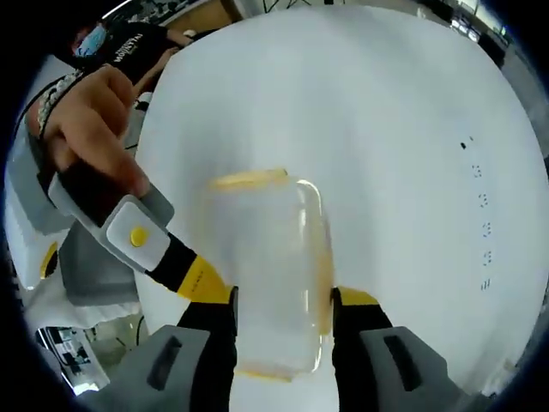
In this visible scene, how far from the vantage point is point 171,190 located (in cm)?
24.8

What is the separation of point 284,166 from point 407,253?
17.5 cm

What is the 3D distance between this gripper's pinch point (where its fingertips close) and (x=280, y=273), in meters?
0.070

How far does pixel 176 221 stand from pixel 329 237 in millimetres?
213

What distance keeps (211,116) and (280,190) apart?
173 millimetres

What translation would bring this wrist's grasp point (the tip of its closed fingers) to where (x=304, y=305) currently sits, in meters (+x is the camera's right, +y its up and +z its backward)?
(0.016, -0.053, -0.056)

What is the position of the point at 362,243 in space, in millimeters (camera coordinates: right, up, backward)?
(87, -36, -178)

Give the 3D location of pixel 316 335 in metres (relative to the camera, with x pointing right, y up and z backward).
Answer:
(0.043, -0.149, -0.175)

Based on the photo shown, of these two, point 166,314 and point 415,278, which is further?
point 166,314

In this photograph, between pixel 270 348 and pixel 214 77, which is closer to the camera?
pixel 270 348

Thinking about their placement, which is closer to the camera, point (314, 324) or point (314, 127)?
point (314, 324)

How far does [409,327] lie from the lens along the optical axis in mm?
147

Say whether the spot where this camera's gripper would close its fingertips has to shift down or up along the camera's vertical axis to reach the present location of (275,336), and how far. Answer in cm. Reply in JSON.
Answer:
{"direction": "down", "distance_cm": 10.2}

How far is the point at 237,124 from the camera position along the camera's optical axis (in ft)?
0.761

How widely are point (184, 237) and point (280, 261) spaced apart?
0.468ft

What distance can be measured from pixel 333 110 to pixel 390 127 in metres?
0.078

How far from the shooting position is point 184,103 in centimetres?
27.2

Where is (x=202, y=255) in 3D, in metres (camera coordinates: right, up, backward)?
(-0.104, -0.061, -0.220)

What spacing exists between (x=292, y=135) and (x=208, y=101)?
0.173 m

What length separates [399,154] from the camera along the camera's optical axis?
17.7cm

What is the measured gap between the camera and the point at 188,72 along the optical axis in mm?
294

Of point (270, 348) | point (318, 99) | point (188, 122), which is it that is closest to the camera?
point (270, 348)

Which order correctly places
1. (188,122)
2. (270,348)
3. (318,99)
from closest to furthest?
(270,348) < (318,99) < (188,122)

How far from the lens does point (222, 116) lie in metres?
0.241

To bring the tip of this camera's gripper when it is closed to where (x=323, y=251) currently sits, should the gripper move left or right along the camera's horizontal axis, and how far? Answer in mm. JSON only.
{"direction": "right", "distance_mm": 34}

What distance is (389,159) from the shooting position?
0.589 ft

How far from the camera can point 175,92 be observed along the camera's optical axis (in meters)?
0.290
